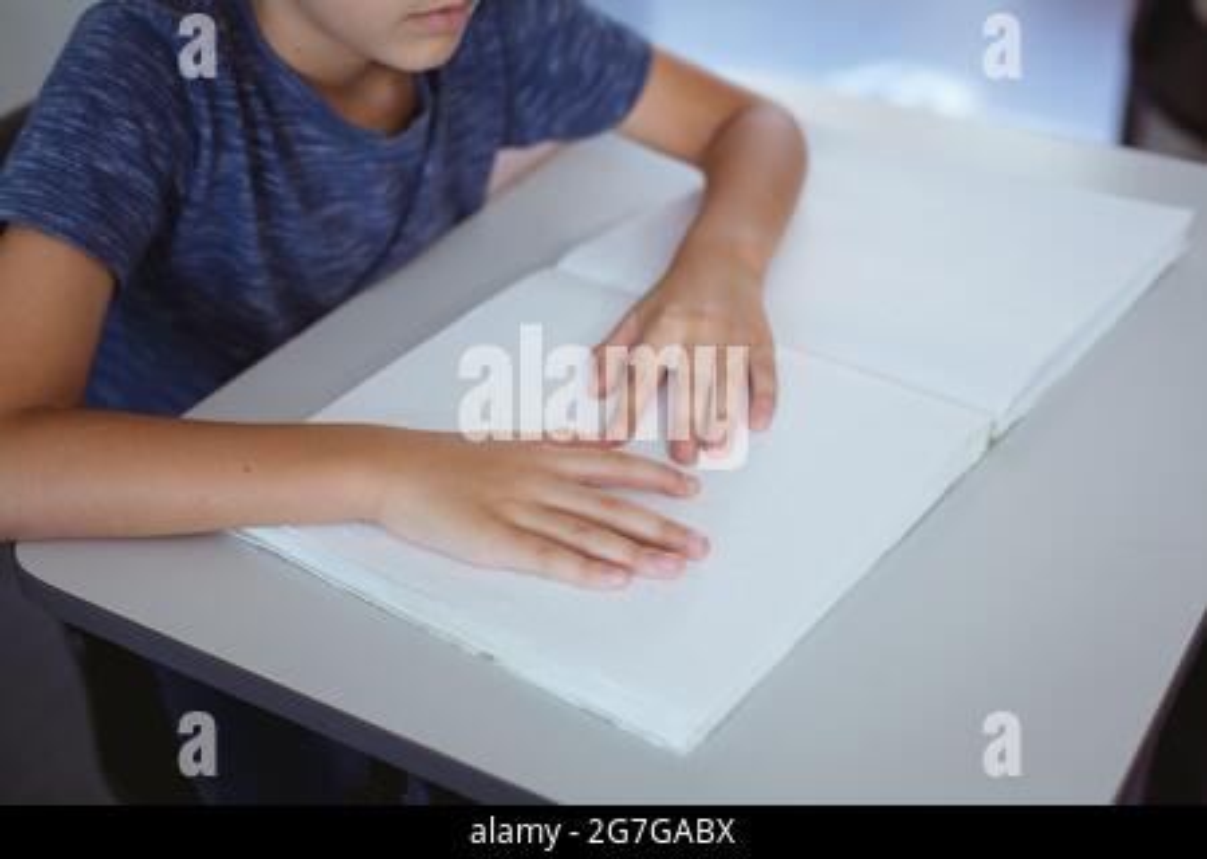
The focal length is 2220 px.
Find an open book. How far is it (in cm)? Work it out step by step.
Pixel: (838, 455)
Opposite edges: (403, 656), (1184, 213)
Apparent size = √((1184 − 403)² + (656 − 213)²) = 898 px
True size ≈ 46.0 cm
Depth = focal length × true size / apparent size = 2220 × 46.0 / 898 = 113.7 cm
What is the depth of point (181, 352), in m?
1.364
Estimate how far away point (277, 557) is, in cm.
105.5
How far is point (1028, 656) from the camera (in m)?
1.001
